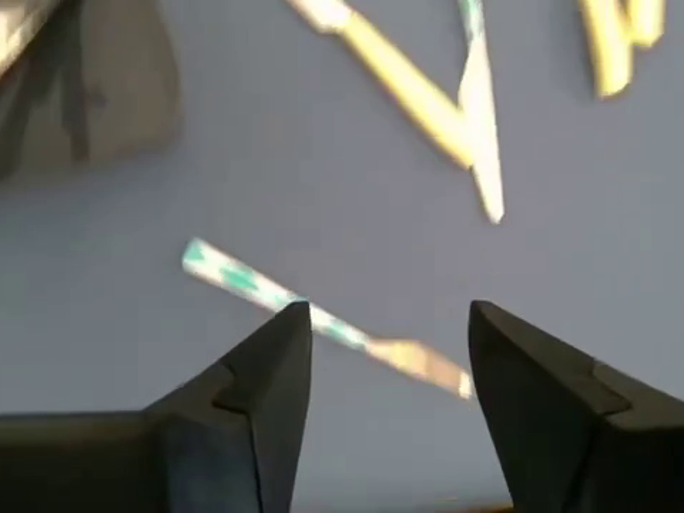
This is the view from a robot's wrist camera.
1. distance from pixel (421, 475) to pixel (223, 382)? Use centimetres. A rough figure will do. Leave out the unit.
29
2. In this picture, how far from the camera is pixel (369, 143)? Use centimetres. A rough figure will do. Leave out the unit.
28
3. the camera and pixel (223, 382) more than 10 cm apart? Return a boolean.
false
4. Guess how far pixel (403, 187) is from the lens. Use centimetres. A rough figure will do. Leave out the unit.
29
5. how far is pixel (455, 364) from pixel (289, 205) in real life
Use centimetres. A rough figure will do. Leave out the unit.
15
